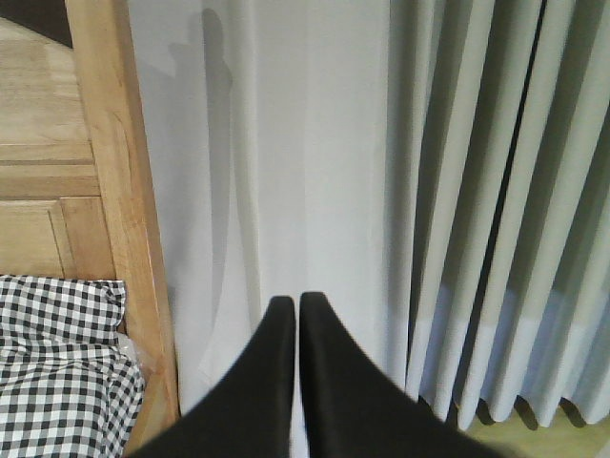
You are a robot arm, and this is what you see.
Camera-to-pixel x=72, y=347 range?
Relative to the camera, pixel x=72, y=347 sits at a depth of 72.4 cm.
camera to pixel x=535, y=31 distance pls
The photo places pixel x=535, y=31 at a depth of 81.1 cm.
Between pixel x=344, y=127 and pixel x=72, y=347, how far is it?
The straight-line distance between pixel x=72, y=347 and pixel x=344, y=127 is 55.2 cm.
